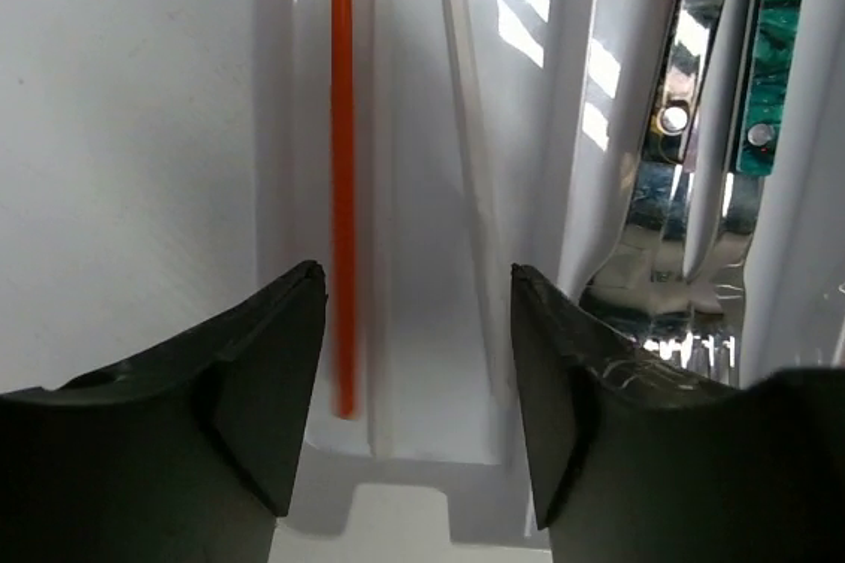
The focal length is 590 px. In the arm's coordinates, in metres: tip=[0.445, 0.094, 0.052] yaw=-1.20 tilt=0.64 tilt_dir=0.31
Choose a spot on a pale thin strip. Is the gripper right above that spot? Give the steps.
Pale thin strip: pixel (469, 114)
Where the gripper would land: (415, 237)
Offset right in the picture: about 0.016 m
Offset up in the picture: about 0.038 m
Picture right, in the arm's axes = (cos(yaw), sin(yaw)) = (cos(-1.20), sin(-1.20)) = (0.362, -0.932)
Picture up, in the arm's axes = (-sin(yaw), cos(yaw)) = (0.932, 0.362)
Move = offset right * picture right + offset up * picture up = 0.016 * (0.362, -0.932) + 0.038 * (0.932, 0.362) = (0.041, -0.001) m
Goal = tip + move = (0.445, 0.094) + (0.041, -0.001) = (0.486, 0.093) m
Length of the move = sqrt(0.041^2 + (-0.001)^2) = 0.041 m
Lined up (within 0.02 m)? 0.041 >= 0.02, so no
